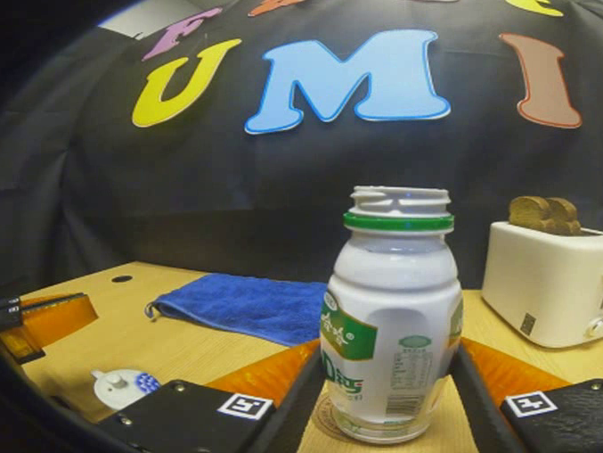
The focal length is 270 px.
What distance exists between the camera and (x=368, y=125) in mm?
383

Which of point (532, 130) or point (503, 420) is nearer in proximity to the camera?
point (503, 420)

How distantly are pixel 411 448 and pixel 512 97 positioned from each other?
521mm

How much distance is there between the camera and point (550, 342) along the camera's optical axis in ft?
0.51

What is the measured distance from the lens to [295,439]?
73mm

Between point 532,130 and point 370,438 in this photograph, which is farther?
point 532,130

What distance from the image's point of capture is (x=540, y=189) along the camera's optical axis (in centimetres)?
29.0

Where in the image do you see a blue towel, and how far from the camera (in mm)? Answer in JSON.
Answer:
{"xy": [243, 307], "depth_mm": 330}

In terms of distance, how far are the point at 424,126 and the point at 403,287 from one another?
1.180 feet

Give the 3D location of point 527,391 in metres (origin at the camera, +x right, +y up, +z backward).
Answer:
(0.078, -0.068, -0.052)

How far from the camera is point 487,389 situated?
6.4cm

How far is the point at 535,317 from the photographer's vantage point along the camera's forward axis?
17.9 cm

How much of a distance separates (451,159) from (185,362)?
46.6 centimetres

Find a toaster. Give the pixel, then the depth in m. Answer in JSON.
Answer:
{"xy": [558, 282], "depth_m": 0.153}

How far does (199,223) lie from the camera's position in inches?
21.80

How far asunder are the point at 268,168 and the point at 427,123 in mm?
273

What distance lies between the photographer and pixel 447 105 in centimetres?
32.8

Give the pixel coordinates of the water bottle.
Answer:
(389, 313)

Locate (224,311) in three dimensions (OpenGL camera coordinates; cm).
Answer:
(-10.8, -12.0, -32.6)

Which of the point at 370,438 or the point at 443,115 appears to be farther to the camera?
the point at 443,115
